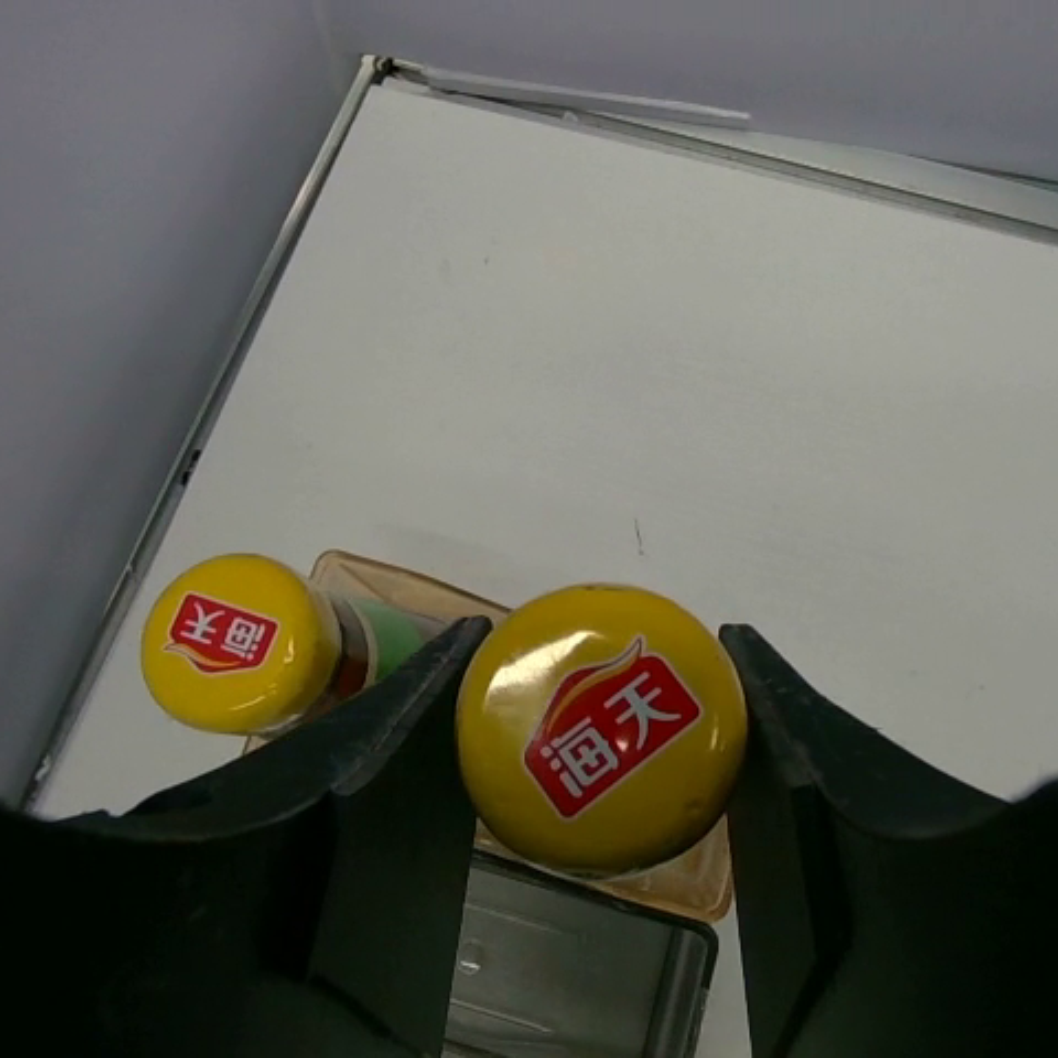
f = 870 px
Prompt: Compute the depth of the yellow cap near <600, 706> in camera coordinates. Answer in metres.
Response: 0.101 m

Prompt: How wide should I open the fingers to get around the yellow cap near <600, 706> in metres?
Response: 0.035 m

